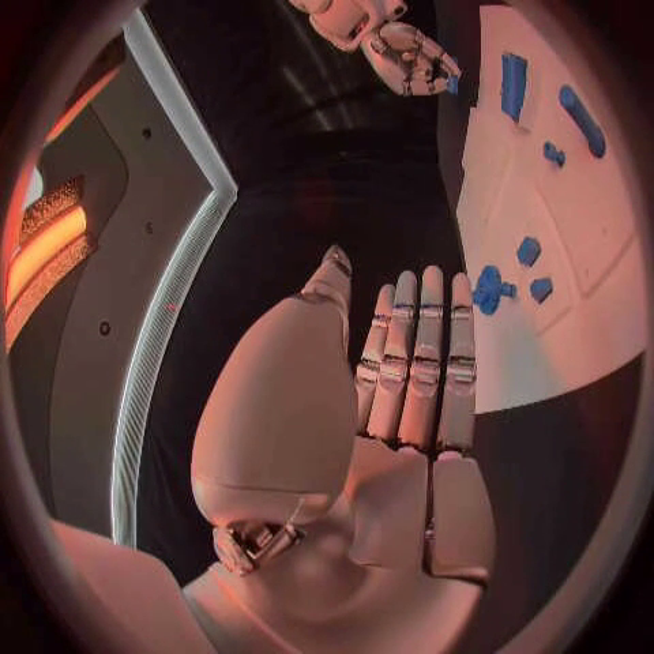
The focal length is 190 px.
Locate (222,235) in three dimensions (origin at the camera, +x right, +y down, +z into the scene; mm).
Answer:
(-896, -623, 1345)

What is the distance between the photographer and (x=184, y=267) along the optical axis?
4.055 ft

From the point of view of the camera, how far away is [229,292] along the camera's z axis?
1.020 metres

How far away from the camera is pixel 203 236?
1.351m

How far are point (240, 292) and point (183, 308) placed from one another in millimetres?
714

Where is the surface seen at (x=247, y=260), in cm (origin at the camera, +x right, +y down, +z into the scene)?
(-50.2, -32.6, 105.4)

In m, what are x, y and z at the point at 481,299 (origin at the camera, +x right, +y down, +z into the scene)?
(0.236, -0.033, 0.221)

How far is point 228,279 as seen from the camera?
107.1 cm

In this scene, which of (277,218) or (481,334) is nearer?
(481,334)

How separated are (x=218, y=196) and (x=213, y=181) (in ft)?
0.446

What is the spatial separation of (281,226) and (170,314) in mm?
1065

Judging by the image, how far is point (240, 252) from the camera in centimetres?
112.0

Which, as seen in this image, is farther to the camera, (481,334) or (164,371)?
(164,371)

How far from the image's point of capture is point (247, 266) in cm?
103.3

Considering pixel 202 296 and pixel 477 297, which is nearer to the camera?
pixel 477 297

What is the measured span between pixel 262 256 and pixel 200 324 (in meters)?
0.550

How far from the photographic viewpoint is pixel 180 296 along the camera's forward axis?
1.218 m

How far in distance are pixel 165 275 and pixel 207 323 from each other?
64.4cm

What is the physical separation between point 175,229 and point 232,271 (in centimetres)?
76.6

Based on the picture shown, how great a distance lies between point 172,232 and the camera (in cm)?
113.7

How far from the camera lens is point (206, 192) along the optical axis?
133.2cm
